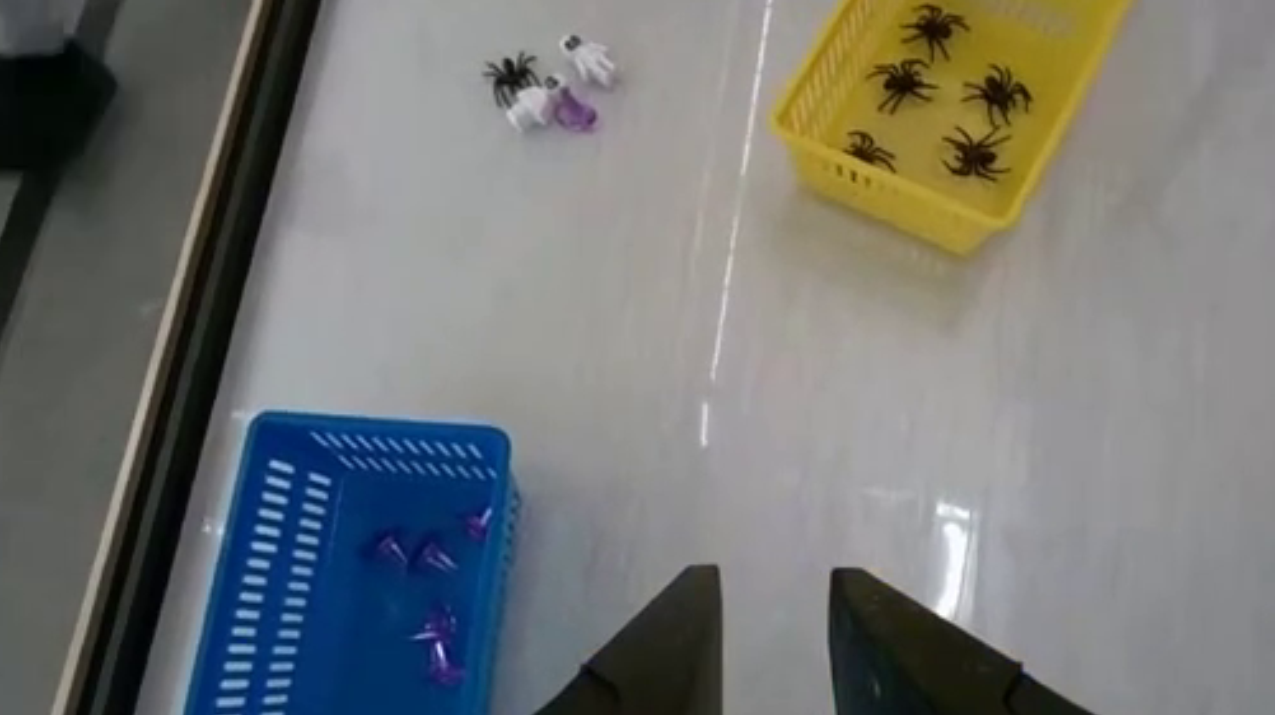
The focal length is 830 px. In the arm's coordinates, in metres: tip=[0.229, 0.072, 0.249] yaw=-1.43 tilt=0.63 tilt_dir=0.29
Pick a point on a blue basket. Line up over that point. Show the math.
Blue basket: at (352, 591)
Going straight down, the gripper lands at: (794, 663)
Offset right in the image ≈ -0.197 m
Offset up in the image ≈ 0.032 m
Image right, in the arm's axes = (cos(yaw), sin(yaw)) = (cos(-1.43), sin(-1.43)) = (0.140, -0.990)
Image up, in the arm's axes = (-sin(yaw), cos(yaw)) = (0.990, 0.140)
Move = offset right · image right + offset up · image up = -0.197 · (0.140, -0.990) + 0.032 · (0.990, 0.140) = (0.004, 0.200) m
Goal = tip + move = (0.229, 0.072) + (0.004, 0.200) = (0.233, 0.272) m
Length of the move = √(0.004² + 0.200²) = 0.200 m
Lined up to begin with (within 0.02 m)? 0.200 ≥ 0.02, so no
